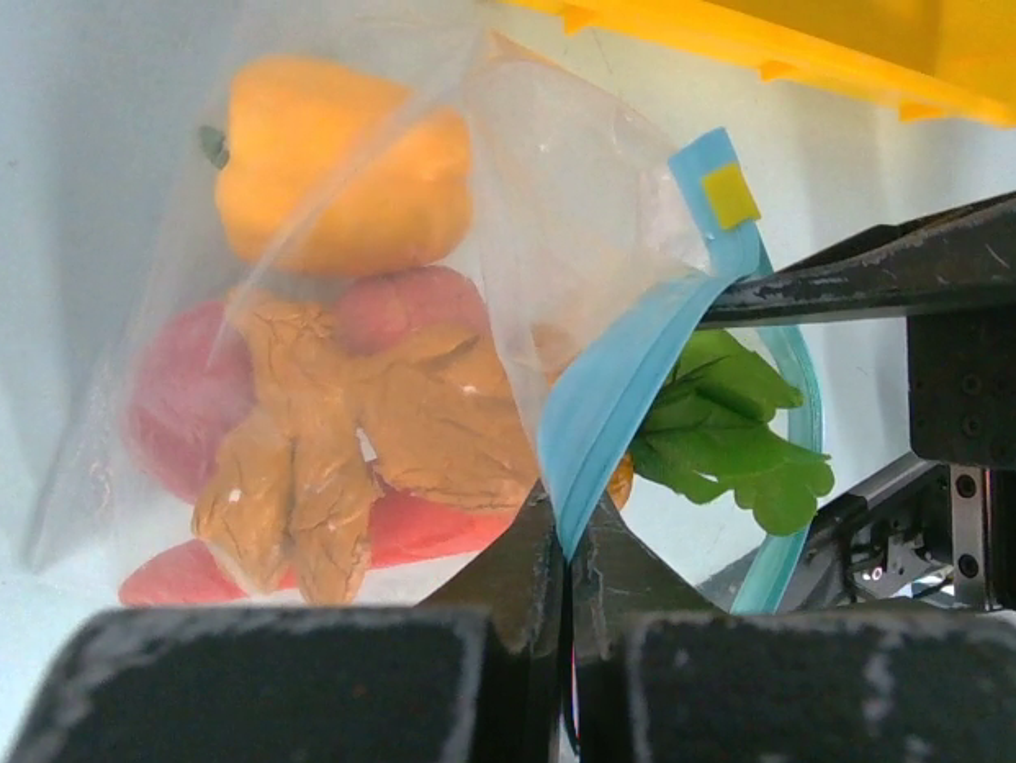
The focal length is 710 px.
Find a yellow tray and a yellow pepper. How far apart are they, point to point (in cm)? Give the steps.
Yellow tray: at (938, 58), depth ~ 47.2 cm
Yellow pepper: at (311, 110), depth ~ 23.0 cm
Offset across the image ~ 35.7 cm
Depth offset = 47.2 - 23.0 = 24.2 cm
Straight-line distance = sqrt(offset across the image**2 + depth offset**2) = sqrt(35.7**2 + 24.2**2) = 43.1 cm
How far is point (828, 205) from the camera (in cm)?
44.1
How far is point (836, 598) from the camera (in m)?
0.50
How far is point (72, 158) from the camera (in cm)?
24.2
